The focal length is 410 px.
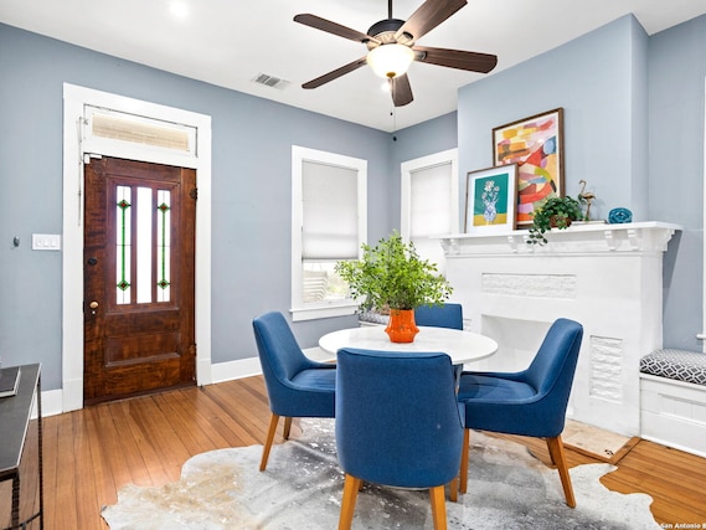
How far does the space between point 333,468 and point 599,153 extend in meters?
2.94

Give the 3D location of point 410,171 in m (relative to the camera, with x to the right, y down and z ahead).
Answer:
(0.76, -1.22, 5.33)

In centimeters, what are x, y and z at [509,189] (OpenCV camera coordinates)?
(140, -67, 358)

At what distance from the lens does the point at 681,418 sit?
2.57 metres

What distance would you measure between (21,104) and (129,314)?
1.81m

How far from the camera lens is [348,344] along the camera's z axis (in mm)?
2263

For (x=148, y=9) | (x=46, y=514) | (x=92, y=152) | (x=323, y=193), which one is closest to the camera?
(x=46, y=514)

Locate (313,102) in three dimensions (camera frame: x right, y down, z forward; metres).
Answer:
(-0.44, -1.81, 4.57)

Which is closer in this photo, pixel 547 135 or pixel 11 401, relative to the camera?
pixel 11 401

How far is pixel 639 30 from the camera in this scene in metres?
2.98

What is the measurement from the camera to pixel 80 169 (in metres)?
3.43

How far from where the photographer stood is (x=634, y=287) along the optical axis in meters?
2.72

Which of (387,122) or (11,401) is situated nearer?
(11,401)

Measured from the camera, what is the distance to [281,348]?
2.51 metres

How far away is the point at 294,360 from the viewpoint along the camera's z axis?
8.74 ft

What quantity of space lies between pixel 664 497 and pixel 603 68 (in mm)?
2888

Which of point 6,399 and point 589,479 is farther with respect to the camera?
point 589,479

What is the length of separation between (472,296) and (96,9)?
3.68 meters

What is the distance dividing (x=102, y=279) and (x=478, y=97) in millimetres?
3814

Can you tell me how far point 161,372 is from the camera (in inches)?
152

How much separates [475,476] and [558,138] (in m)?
2.65

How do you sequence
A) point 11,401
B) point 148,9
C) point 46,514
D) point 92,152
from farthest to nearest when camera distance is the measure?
point 92,152 > point 148,9 > point 46,514 > point 11,401

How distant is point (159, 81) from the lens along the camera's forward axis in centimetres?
384
